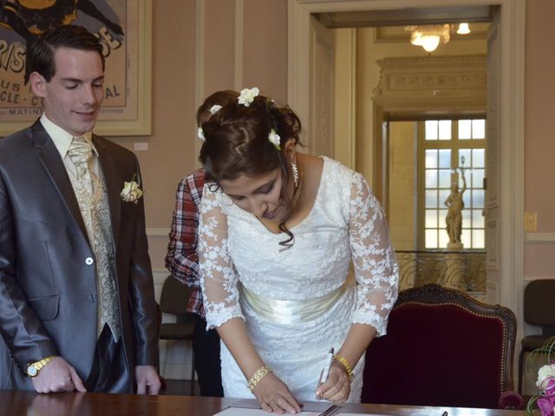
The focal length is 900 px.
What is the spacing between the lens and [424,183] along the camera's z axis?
17.0 meters

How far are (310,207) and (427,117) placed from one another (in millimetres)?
10736

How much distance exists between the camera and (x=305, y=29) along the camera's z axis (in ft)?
22.4

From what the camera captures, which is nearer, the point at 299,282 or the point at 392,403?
the point at 299,282

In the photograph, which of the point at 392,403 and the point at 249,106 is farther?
the point at 392,403

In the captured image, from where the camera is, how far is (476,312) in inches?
121

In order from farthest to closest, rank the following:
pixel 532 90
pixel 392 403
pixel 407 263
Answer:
pixel 407 263
pixel 532 90
pixel 392 403

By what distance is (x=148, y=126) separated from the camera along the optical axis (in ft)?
23.2

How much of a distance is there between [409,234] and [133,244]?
13.8 metres

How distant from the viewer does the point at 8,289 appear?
246cm

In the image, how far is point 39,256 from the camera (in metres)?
2.55

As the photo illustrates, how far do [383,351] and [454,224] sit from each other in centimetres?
1312

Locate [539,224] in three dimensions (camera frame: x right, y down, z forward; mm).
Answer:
(1955, 120, 6684)

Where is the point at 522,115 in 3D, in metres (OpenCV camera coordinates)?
(1.81, -0.68, 6.64)

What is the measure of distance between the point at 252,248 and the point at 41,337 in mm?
626

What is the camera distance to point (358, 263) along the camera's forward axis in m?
2.51

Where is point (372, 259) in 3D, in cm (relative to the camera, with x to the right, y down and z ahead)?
(26, 14, 248)

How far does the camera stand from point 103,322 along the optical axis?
8.75 feet

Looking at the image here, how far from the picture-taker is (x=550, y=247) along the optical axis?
6684 millimetres

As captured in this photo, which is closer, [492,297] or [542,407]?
[542,407]

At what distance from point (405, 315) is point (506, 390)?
1.36 ft

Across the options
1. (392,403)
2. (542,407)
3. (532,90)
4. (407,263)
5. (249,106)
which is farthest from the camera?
(407,263)

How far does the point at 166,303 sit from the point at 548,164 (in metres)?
3.10
